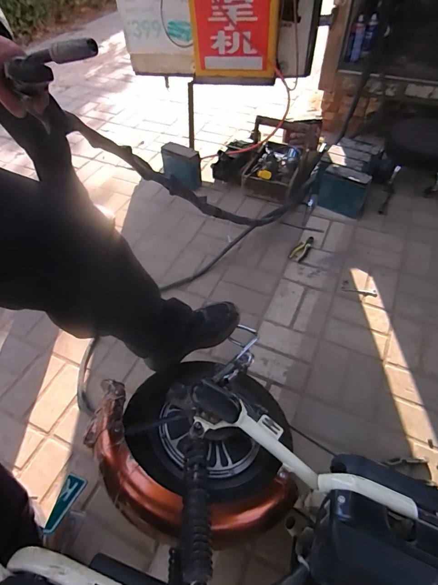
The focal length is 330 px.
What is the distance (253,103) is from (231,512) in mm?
2157

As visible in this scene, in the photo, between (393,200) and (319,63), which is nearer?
(393,200)

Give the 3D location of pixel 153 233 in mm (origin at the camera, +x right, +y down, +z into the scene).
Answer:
(-288, -262, 1465)

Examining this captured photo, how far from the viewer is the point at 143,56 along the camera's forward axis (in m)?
1.569

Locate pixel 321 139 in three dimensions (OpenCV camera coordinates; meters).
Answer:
(0.544, -0.809, 1.761)

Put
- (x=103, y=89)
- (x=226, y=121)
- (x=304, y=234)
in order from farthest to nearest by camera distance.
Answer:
1. (x=103, y=89)
2. (x=226, y=121)
3. (x=304, y=234)

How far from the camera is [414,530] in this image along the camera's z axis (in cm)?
50.9

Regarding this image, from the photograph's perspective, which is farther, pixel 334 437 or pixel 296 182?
pixel 296 182

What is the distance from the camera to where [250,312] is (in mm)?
1124

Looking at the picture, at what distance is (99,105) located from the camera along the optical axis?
209.1 centimetres

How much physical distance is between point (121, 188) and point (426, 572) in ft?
5.545

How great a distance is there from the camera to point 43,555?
428 millimetres

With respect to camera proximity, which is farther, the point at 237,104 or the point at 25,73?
the point at 237,104

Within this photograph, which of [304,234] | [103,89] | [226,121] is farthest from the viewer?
[103,89]

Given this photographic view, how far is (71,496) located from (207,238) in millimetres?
1005

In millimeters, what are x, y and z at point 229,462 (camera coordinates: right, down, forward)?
(20, 325, 634)

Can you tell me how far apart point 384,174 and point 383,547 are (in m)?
1.412

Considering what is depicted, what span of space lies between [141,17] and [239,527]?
6.109 feet

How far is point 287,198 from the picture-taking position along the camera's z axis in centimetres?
142.8

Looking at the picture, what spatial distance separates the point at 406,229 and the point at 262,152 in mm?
701

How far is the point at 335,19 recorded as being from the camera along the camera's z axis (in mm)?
1489

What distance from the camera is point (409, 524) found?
1.663 ft

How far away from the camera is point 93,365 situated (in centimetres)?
101.9
